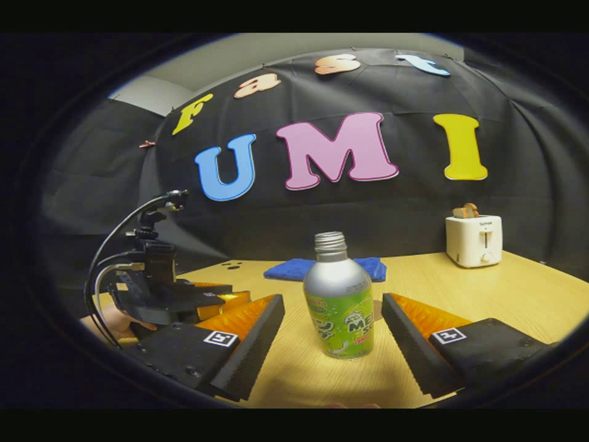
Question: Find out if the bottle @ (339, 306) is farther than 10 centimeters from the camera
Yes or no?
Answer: Yes.

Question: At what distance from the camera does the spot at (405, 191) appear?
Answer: Roughly 49.6 centimeters from the viewpoint.

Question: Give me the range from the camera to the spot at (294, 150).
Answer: The camera is 58.1 centimeters from the spot at (294, 150).

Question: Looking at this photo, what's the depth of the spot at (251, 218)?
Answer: 69.8 centimeters.

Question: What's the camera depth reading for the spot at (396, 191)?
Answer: About 50.7 centimeters from the camera.

